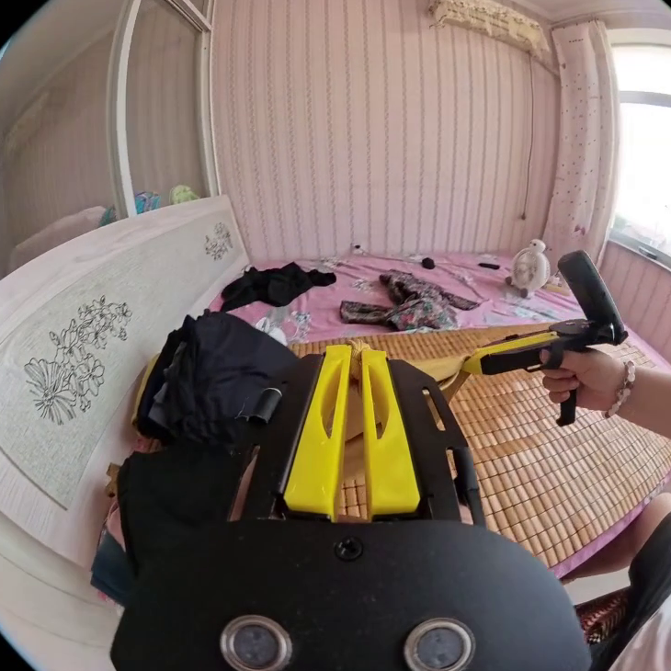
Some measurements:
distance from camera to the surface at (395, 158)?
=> Around 1.53 meters.
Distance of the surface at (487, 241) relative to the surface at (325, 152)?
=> Around 1.51 meters.
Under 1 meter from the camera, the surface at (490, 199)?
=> No.
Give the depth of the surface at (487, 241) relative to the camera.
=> Around 1.93 meters.
